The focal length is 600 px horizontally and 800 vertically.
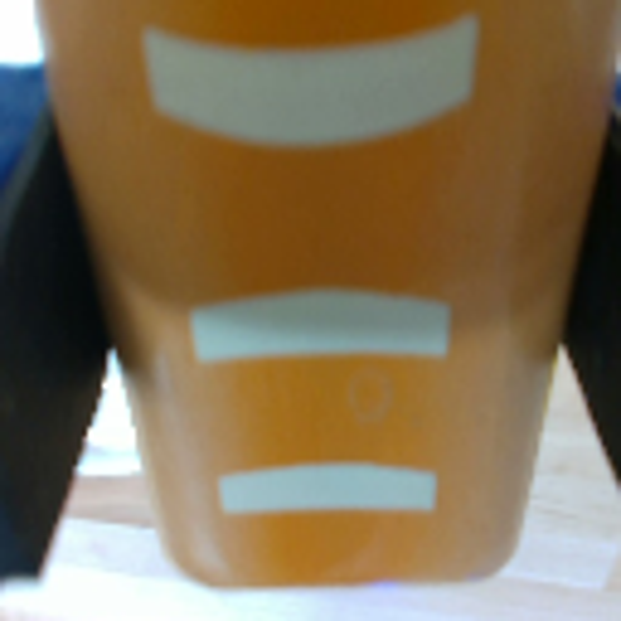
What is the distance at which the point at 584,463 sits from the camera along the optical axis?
1.075 ft

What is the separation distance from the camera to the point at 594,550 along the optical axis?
35.7 centimetres

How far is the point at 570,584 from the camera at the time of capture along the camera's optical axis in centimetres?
37.0

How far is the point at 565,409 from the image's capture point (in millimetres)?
313

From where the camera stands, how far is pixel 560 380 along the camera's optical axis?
12.04 inches

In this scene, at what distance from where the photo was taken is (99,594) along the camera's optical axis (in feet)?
1.32

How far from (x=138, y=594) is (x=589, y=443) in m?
0.28

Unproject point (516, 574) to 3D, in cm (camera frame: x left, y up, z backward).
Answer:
(-12.5, -12.1, -36.8)

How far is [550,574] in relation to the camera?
367 mm

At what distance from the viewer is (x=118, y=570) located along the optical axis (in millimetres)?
387

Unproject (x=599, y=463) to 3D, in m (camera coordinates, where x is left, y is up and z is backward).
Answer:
(-0.156, -0.063, -0.328)

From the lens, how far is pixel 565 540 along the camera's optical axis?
0.35m

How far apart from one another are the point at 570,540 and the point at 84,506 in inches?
11.43

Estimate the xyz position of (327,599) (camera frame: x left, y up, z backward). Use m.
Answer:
(-0.010, -0.142, -0.392)

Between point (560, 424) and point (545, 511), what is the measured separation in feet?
0.16
